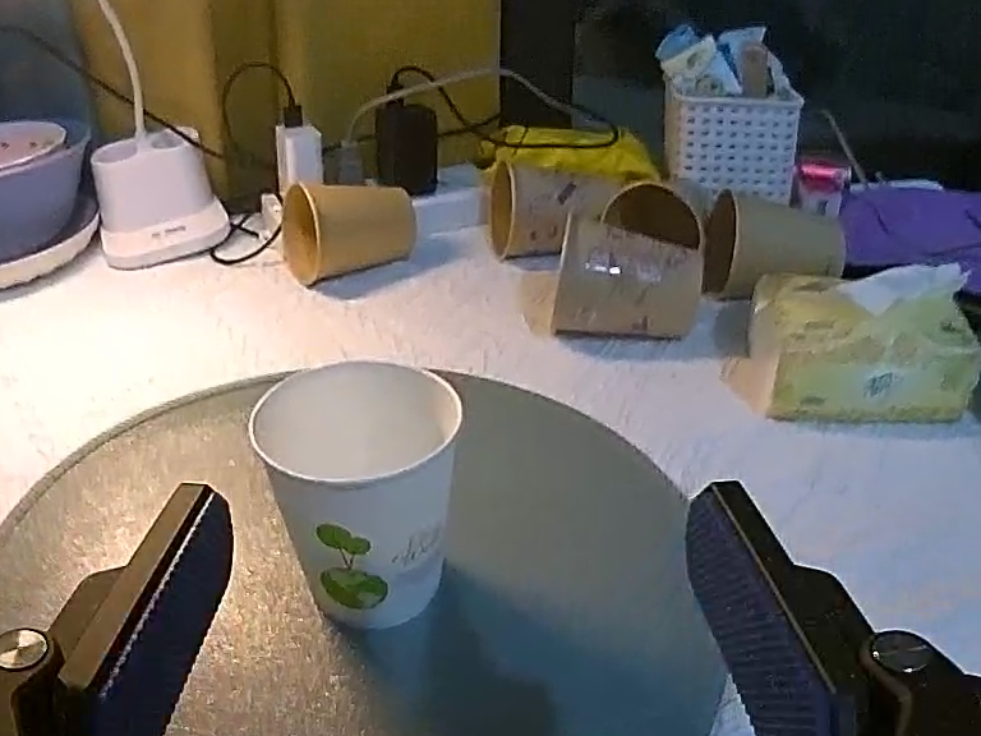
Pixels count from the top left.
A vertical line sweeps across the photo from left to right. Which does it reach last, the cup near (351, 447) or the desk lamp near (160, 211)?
the cup
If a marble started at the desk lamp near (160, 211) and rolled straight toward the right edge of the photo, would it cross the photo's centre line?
yes
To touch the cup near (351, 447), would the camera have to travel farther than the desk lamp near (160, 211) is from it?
no
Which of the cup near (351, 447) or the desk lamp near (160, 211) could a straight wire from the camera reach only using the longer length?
the desk lamp
